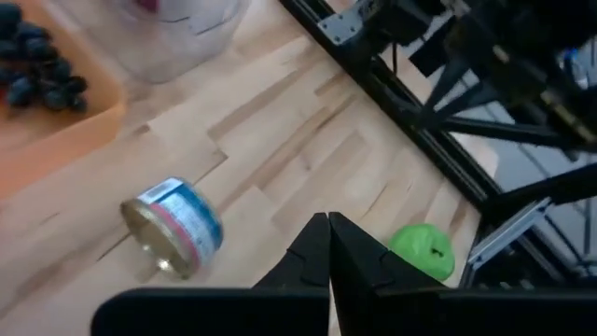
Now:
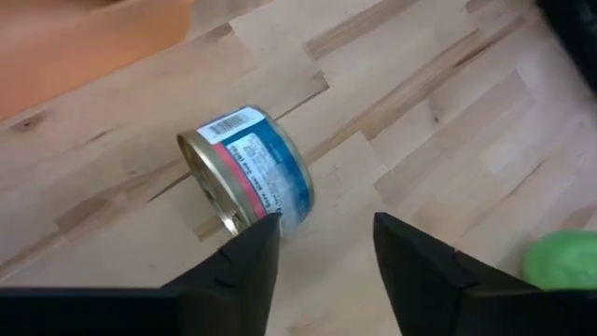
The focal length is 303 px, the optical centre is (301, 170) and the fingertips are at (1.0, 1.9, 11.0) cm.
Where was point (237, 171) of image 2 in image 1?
[168, 218]
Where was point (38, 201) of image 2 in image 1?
out of view
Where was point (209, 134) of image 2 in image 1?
[146, 198]
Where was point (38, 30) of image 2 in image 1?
out of view
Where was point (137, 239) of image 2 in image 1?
[89, 292]
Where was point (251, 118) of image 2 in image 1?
[173, 184]
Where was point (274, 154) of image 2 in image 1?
[191, 204]
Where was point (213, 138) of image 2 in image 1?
[149, 200]
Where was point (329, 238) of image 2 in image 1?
[243, 263]
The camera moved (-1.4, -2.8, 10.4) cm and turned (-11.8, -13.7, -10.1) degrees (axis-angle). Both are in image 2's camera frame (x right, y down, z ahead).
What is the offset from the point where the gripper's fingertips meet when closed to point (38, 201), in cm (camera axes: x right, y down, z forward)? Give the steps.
Same point in image 1: out of view, so can't triangulate
Estimated depth ~ 19.0 cm
Right of the camera ~ -16.7 cm
Down from the camera ~ 1.9 cm
From the fingertips = (right, down, depth) - fingertips = (-16.7, 1.9, 19.0) - (1.0, 1.9, 11.0) = (-17.7, 0.0, 8.0) cm
Would the fingertips close on that exact spot? no
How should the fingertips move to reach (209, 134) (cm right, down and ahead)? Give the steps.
Same point in image 1: (146, 198)
Lens distortion: small, but the shift is too small to rely on once the turn is undone
Estimated depth ~ 15.2 cm
Right of the camera = (x - centre x) * depth / focal length = (209 - 301) * 15.2 / 303 = -4.6 cm
Down from the camera = (y - centre y) * depth / focal length = (134 - 170) * 15.2 / 303 = -1.8 cm
From the fingertips = (right, down, depth) - fingertips = (-4.6, -1.8, 15.2) - (1.0, 1.9, 11.0) = (-5.6, -3.7, 4.2) cm
Would the fingertips close on that exact spot? no
